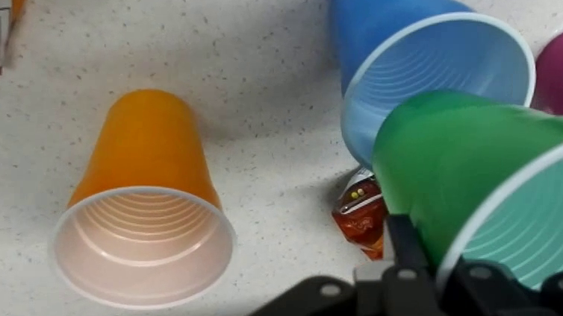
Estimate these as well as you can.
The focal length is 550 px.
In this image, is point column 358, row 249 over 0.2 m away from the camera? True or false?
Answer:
True
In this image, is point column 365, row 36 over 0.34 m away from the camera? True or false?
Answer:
False
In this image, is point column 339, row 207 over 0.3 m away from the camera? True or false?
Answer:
True
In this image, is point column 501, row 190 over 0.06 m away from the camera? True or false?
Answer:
True
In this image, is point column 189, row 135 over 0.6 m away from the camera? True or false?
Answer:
False
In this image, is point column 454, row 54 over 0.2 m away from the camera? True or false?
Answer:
True
